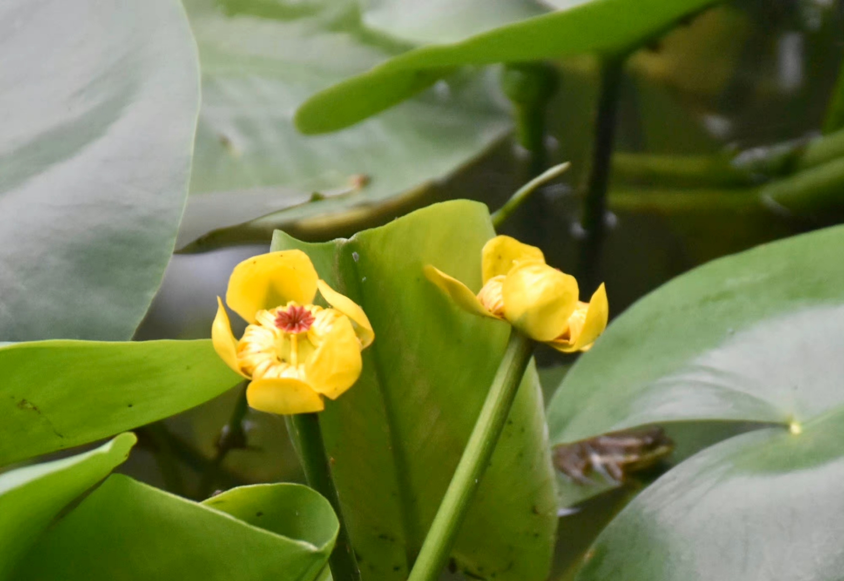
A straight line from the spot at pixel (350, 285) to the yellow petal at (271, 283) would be 0.035 metres long.
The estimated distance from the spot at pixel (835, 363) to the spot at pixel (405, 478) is 0.143 metres.
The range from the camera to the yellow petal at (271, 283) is 0.284 metres.
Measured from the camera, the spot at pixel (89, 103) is 0.358 metres away.
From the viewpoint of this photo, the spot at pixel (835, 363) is 0.350 metres away.
